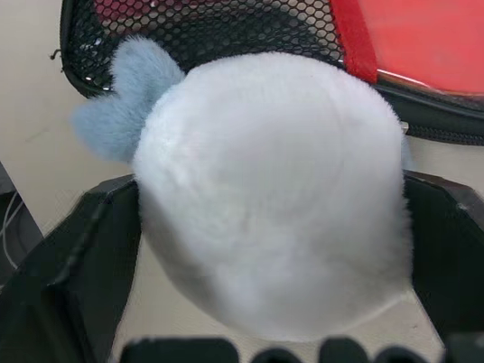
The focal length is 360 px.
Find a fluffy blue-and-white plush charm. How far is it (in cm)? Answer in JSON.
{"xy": [263, 155], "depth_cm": 7.7}
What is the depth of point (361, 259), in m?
0.08
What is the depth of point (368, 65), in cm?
14.2
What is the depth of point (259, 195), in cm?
7.7
